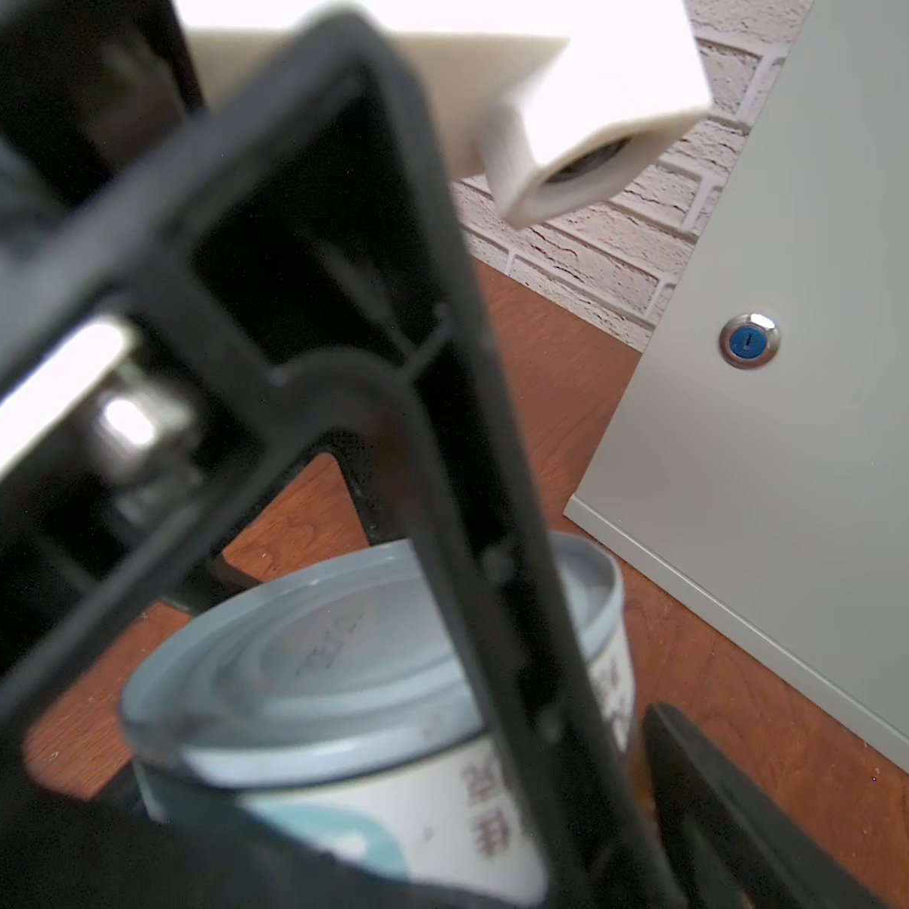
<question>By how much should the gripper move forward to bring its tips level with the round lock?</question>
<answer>179 mm</answer>
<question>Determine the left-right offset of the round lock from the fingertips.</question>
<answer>161 mm right</answer>
